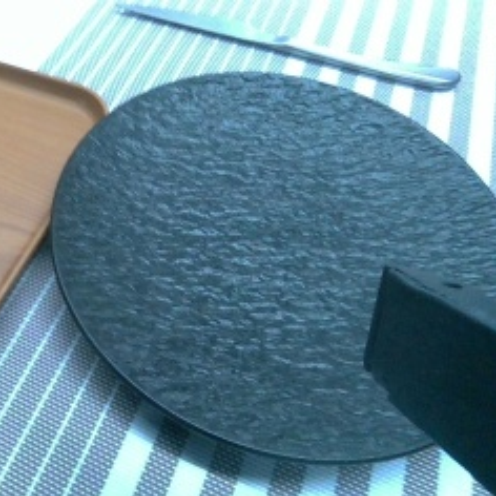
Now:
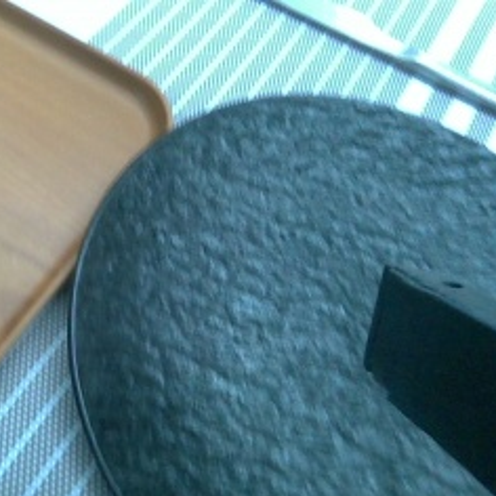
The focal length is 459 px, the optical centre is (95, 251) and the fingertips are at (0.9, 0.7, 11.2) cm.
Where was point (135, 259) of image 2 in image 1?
[96, 208]
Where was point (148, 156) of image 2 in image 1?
[92, 135]
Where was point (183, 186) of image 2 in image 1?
[124, 152]
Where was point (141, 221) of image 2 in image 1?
[96, 181]
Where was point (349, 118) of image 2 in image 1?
[241, 86]
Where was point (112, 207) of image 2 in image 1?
[71, 173]
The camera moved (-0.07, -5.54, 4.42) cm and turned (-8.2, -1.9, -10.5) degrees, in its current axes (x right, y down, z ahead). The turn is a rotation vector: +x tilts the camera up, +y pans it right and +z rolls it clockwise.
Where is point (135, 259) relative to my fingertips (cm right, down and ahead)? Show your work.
In image 1: (96, 208)
Lens distortion: small
Corrected for the turn = (96, 208) rotated by (8.2, 1.9, 10.5) degrees = (126, 143)
Parallax in y = 143 − 259 = -116 px
Pixels from centre = 143 − 251 = -108 px
Depth = (focal length × move down − pixels from centre × move ahead) ÷ parallax = (459 × (-5.54) − (-108) × 4.42) ÷ (-116) = (-2542.86 − (-477.36)) ÷ (-116) = -2065.5 ÷ (-116) = 17.8 cm
Right of the camera = (x − centre x) × depth ÷ focal length = (135 − 95) × 17.8 ÷ 459 = 1.6 cm
Down from the camera = (y − centre y) × depth ÷ focal length = (259 − 251) × 17.8 ÷ 459 = 0.3 cm
From the fingertips = (right, down, depth) − fingertips = (1.6, 0.3, 17.8) − (0.9, 0.7, 11.2) = (0.7, -0.4, 6.6) cm
If I closed now, would that point be between the fingertips? no
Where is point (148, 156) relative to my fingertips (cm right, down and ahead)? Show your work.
In image 1: (92, 135)
Lens distortion: small
Corrected for the turn = (92, 135) rotated by (8.2, 1.9, 10.5) degrees = (136, 65)
Parallax in y = 65 − 156 = -91 px
Pixels from centre = 65 − 251 = -186 px
Depth = (focal length × move down − pixels from centre × move ahead) ÷ parallax = (459 × (-5.54) − (-186) × 4.42) ÷ (-91) = (-2542.86 − (-822.12)) ÷ (-91) = -1720.74 ÷ (-91) = 18.9 cm
Right of the camera = (x − centre x) × depth ÷ focal length = (148 − 95) × 18.9 ÷ 459 = 2.2 cm
Down from the camera = (y − centre y) × depth ÷ focal length = (156 − 251) × 18.9 ÷ 459 = -3.9 cm
From the fingertips = (right, down, depth) − fingertips = (2.2, -3.9, 18.9) − (0.9, 0.7, 11.2) = (1.3, -4.6, 7.7) cm
If I closed now, would that point be between the fingertips? no
